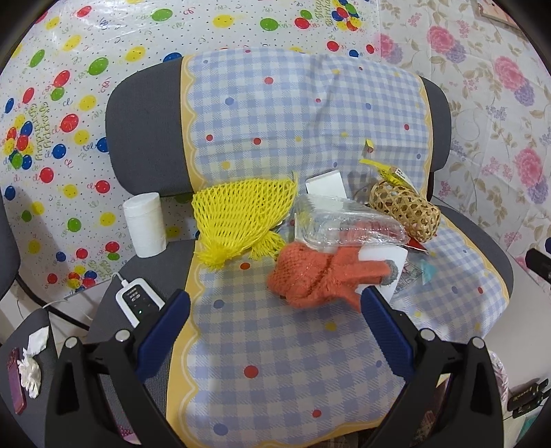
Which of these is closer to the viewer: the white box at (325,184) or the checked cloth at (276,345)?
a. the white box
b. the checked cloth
b. the checked cloth
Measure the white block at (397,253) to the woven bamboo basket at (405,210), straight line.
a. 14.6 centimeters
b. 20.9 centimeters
a. 14.6 centimeters
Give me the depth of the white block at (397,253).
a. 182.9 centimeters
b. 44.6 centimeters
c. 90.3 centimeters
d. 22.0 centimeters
d. 22.0 centimeters
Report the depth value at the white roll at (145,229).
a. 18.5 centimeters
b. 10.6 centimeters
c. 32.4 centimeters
c. 32.4 centimeters
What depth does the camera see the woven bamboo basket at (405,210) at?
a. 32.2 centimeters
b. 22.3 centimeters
a. 32.2 centimeters
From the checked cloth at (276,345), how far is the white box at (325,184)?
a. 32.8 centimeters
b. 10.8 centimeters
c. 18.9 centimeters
a. 32.8 centimeters
